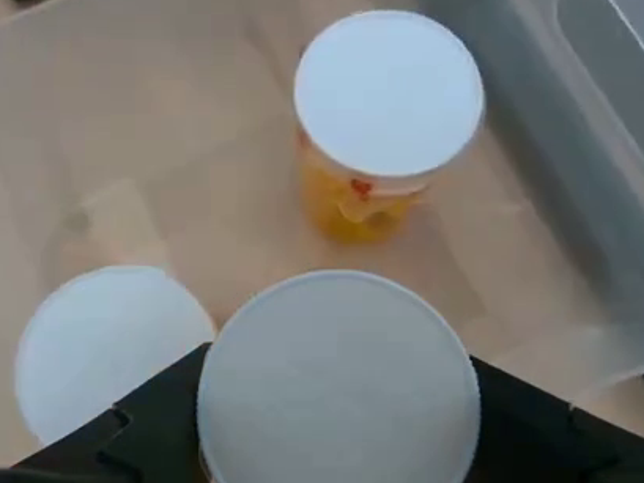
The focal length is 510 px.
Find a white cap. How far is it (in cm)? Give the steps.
Pixel: (340, 387)
Opposite edges: (199, 410), (479, 410)
Apparent span = 479 - 199 = 280 px
Actual span ≈ 4.4 cm
Depth = focal length × actual span / apparent span = 510 × 4.4 / 280 = 8.0 cm
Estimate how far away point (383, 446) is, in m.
0.080
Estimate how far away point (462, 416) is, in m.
0.079
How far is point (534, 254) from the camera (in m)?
0.183
